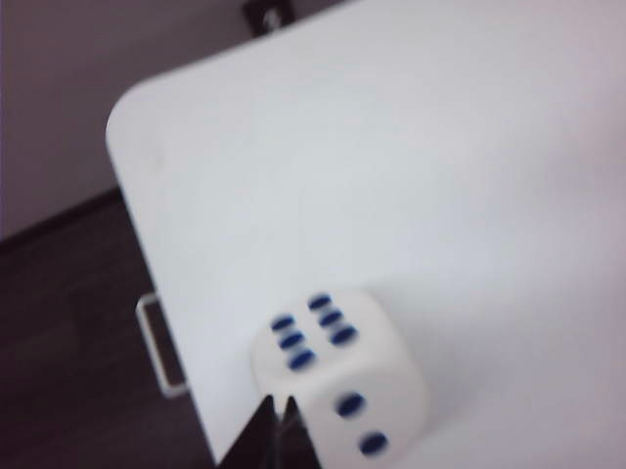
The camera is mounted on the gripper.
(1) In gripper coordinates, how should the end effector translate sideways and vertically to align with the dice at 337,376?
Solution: 16 millimeters to the right / 79 millimeters down
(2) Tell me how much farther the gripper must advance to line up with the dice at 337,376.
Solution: 85 millimeters
